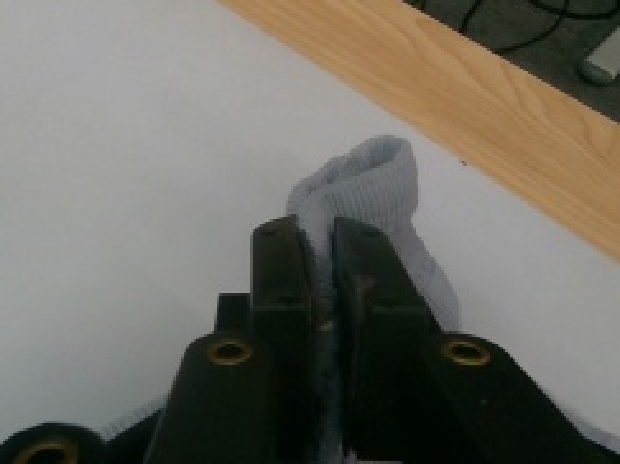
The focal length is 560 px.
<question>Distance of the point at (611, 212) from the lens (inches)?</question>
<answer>The distance from the camera to the point at (611, 212) is 11.0 inches.</answer>
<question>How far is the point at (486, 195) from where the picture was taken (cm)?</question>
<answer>Seen from the camera, the point at (486, 195) lies at a depth of 25.1 centimeters.</answer>
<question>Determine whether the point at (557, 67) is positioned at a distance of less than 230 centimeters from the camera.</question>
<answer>yes</answer>
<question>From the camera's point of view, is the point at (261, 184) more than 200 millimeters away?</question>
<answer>yes</answer>
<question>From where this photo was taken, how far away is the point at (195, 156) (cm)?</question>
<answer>From the viewpoint of this photo, the point at (195, 156) is 24.6 centimeters away.</answer>
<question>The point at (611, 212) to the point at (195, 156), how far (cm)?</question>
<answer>The distance separating the point at (611, 212) and the point at (195, 156) is roughly 19.9 centimeters.</answer>
